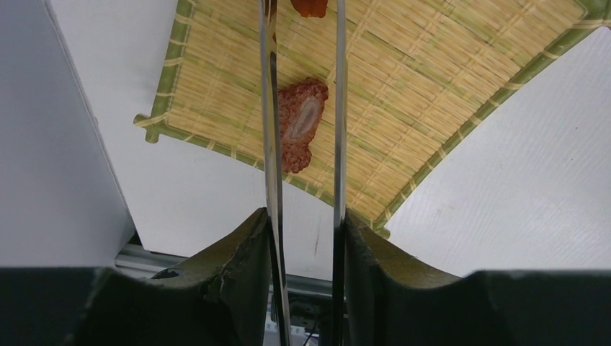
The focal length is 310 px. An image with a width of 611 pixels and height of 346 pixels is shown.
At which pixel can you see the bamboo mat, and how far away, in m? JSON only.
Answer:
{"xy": [432, 94], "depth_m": 0.210}

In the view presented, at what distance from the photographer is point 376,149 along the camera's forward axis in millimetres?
243

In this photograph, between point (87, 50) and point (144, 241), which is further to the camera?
point (144, 241)

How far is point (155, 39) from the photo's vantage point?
8.46 inches

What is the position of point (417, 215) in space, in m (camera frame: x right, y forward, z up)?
(0.101, 0.291, -0.036)

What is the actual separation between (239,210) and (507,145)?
0.794 ft

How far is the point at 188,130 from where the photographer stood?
0.781ft

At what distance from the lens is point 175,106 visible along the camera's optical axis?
0.228m

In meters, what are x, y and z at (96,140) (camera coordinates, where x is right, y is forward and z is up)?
(-0.206, 0.300, 0.034)

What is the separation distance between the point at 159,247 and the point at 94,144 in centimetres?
14.0

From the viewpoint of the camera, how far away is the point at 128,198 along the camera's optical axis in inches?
12.80

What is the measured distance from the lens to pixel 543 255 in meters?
0.304

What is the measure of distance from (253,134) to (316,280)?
0.708 feet

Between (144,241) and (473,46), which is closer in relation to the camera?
(473,46)

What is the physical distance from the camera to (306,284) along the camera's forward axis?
387 millimetres

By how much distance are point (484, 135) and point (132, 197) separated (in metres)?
0.334

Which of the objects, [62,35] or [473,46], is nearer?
[473,46]

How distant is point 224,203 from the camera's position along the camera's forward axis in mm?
313
